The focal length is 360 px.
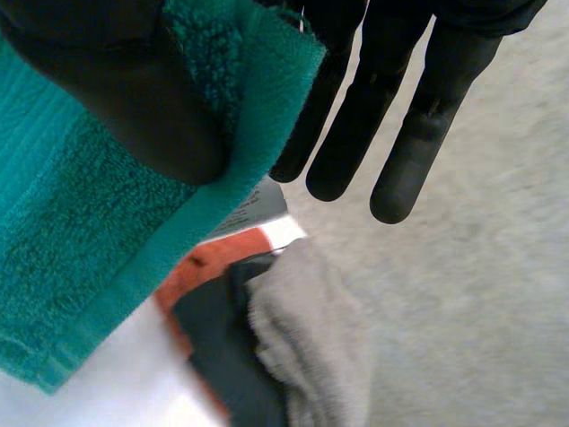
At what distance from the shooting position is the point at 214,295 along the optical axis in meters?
0.369

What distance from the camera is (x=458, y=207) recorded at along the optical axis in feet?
1.966

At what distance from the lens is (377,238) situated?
0.685 m

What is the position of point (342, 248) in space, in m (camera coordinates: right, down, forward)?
(0.118, 0.070, 0.725)

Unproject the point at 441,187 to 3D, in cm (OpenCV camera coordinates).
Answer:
(26.5, -4.3, 59.9)

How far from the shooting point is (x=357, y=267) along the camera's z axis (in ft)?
2.377

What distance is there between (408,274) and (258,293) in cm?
42.1

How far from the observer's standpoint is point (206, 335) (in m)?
0.341

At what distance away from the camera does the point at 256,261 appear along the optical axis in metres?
0.401

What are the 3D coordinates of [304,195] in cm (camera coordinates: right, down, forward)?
(4.1, -3.7, 71.8)

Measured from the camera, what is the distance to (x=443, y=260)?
0.645 meters

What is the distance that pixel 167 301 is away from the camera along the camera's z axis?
1.217ft

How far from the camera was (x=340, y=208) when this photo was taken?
2.277 feet
